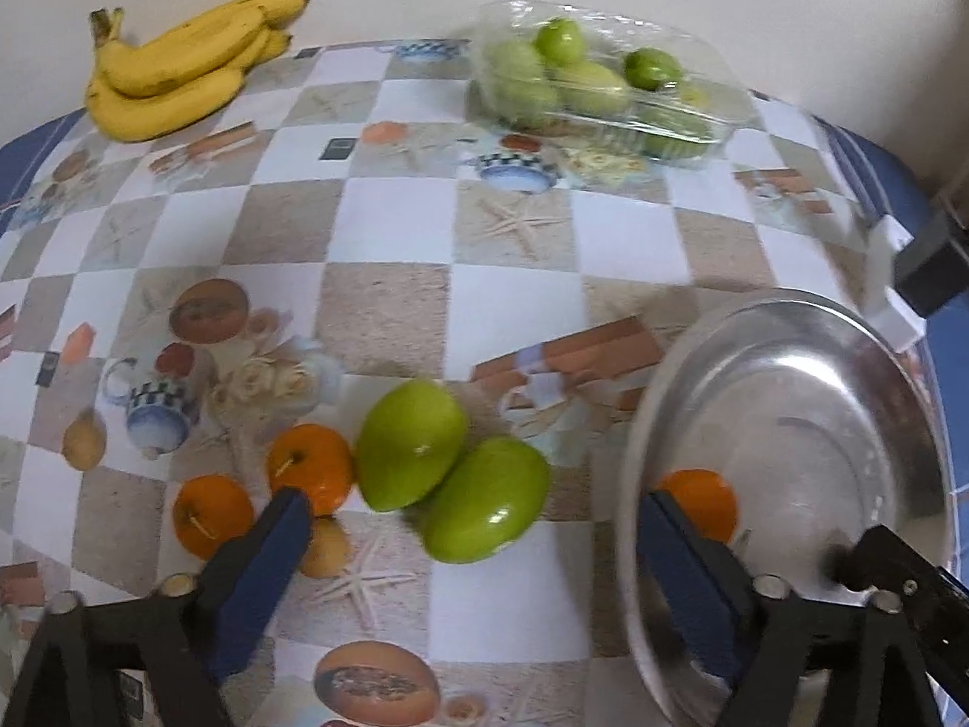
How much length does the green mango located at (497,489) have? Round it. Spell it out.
five centimetres
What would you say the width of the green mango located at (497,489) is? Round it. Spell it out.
three centimetres
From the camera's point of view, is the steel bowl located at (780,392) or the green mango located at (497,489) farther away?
the steel bowl
